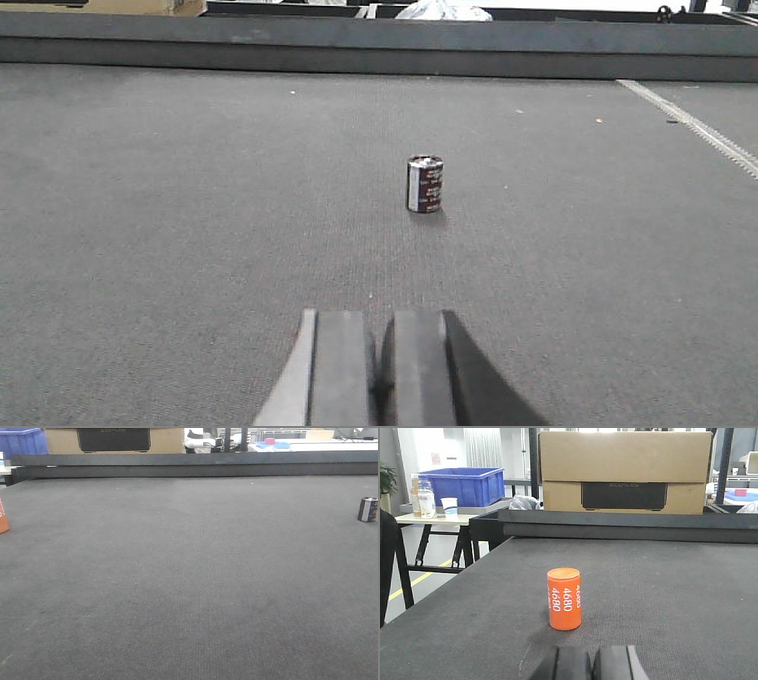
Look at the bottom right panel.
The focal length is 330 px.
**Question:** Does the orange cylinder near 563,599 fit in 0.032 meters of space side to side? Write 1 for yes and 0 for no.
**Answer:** 0

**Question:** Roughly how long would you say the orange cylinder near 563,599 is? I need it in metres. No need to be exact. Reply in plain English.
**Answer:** Somewhere around 0.1 meters.

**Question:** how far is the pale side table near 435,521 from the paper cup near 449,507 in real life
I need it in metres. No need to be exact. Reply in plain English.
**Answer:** 0.1 meters or so.

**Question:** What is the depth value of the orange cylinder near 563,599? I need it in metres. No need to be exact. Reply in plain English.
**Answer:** Estimated at 0.4 meters.

